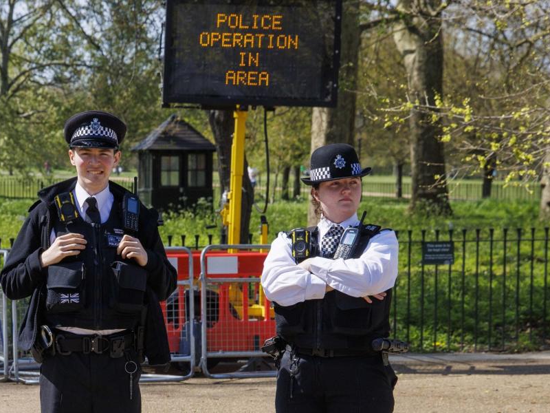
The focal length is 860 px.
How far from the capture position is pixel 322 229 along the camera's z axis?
4.17 metres

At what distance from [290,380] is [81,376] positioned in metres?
0.95

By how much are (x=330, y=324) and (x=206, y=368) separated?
182 inches

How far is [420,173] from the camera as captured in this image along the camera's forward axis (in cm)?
2203

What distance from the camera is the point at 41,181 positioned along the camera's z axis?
3359cm

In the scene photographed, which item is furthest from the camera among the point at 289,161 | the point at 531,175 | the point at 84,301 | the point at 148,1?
the point at 289,161

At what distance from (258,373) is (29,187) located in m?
34.5

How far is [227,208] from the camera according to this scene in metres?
9.11

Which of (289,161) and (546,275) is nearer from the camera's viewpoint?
(546,275)

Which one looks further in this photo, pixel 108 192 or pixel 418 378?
pixel 418 378

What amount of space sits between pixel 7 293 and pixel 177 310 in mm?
4559

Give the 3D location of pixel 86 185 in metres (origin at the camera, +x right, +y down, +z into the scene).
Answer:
(-0.89, -0.10, 4.00)

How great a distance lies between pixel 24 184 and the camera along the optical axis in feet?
116

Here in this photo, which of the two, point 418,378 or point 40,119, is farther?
point 40,119

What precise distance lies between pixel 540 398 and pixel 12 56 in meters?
33.8

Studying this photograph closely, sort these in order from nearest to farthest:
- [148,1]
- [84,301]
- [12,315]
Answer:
[84,301] < [12,315] < [148,1]

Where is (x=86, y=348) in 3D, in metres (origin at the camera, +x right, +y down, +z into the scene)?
(-0.85, 0.64, 3.84)

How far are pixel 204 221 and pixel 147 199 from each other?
6.70 meters

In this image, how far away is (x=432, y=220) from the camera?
779 inches

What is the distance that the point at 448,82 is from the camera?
31570 millimetres

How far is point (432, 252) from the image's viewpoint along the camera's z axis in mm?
9651

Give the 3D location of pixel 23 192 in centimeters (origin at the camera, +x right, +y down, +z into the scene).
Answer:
(-1203, -67, 4062)

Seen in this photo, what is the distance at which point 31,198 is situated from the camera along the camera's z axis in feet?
112
